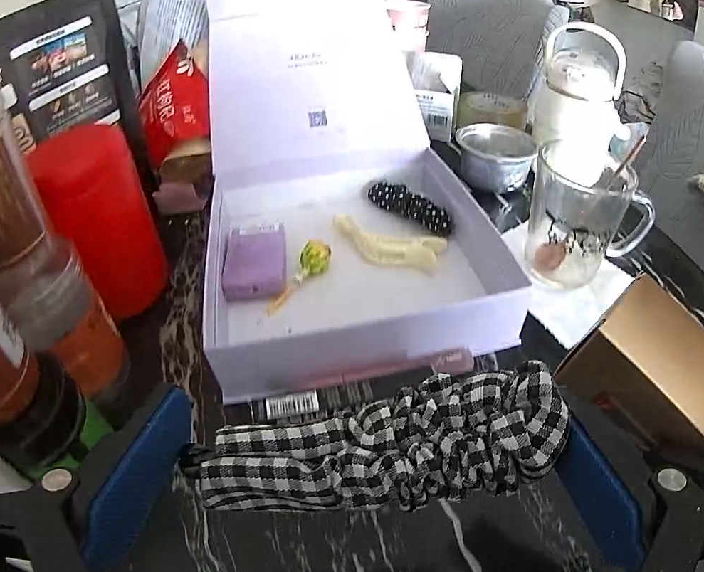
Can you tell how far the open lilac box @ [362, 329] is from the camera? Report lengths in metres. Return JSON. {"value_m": 0.267}
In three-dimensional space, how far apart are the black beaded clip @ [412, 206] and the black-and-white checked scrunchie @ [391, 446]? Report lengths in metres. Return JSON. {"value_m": 0.337}
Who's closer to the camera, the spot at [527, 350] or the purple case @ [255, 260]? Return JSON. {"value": "spot at [527, 350]"}
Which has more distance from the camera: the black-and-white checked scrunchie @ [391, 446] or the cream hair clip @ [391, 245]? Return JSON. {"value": "cream hair clip"}
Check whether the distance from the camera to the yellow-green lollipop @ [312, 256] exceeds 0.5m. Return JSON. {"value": false}
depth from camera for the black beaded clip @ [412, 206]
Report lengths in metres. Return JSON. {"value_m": 0.411}
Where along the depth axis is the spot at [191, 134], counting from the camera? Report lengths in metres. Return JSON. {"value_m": 0.417}
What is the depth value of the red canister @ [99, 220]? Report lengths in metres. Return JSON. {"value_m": 0.283}
